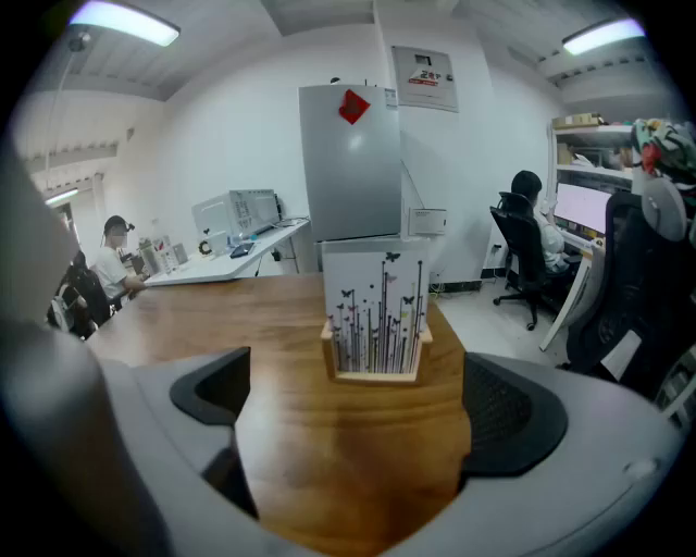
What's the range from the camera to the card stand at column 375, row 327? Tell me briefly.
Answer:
6 inches or so.
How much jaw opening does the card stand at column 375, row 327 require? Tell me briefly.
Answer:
Around 4 inches, I'd say.
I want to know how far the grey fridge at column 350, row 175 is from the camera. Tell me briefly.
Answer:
Roughly 31 inches.
